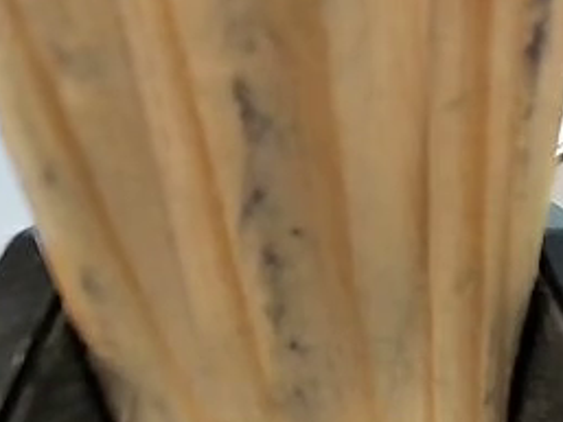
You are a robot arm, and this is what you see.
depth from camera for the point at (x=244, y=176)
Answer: About 2.2 inches.
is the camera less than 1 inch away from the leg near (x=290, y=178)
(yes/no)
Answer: No.
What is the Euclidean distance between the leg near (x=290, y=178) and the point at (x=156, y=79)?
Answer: Looks like 0.5 inches.
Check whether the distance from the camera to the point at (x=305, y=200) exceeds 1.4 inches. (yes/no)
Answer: Yes.
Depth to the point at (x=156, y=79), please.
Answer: I'd estimate 2.1 inches.
